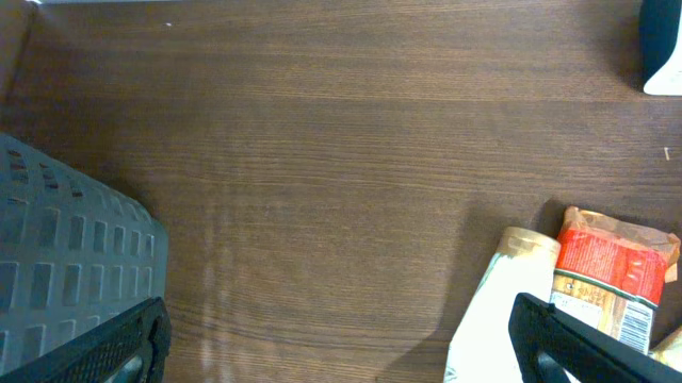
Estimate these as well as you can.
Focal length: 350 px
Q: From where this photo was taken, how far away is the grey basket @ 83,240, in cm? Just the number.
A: 24.9
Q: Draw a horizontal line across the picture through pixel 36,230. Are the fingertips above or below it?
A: below
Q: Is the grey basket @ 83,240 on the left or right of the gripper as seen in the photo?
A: left
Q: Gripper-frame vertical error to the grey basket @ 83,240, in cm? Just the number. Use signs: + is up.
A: -6.9
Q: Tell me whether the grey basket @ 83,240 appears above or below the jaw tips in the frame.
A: above
